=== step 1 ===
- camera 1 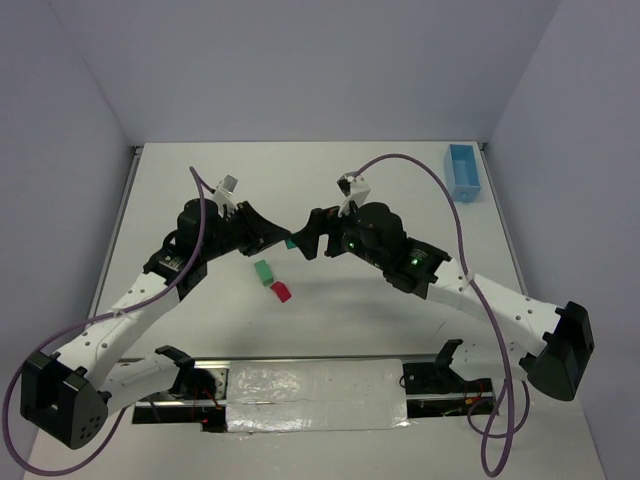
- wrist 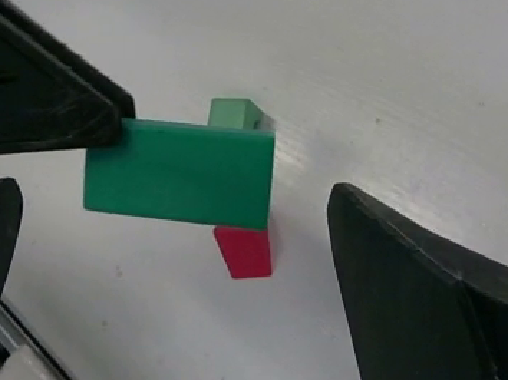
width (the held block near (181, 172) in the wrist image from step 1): 3cm.
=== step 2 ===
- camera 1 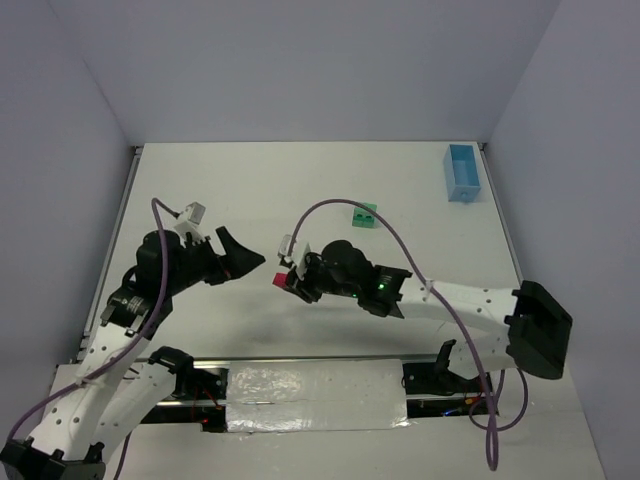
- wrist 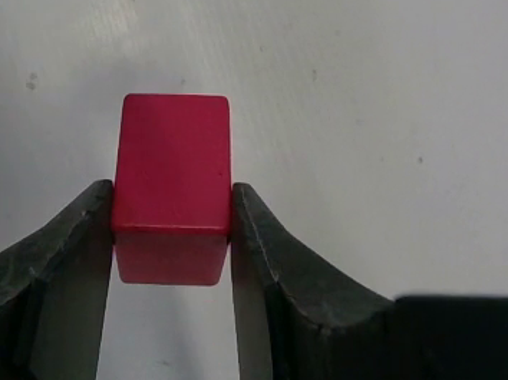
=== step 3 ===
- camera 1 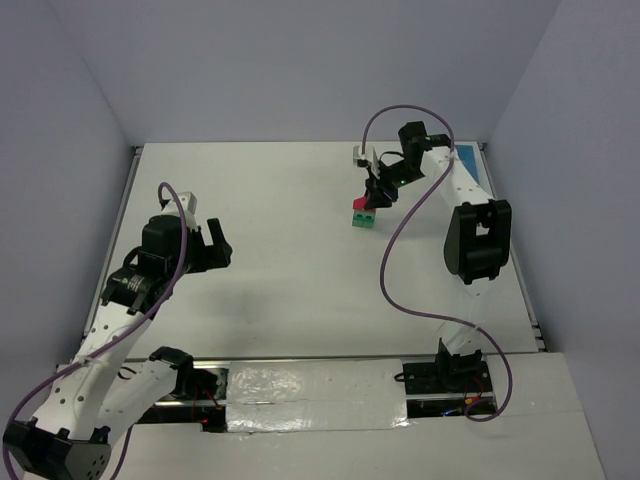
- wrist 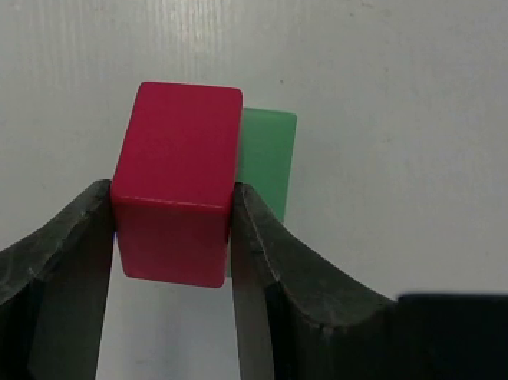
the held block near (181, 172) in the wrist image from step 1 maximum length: 6cm.
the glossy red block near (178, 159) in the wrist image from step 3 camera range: 14cm.
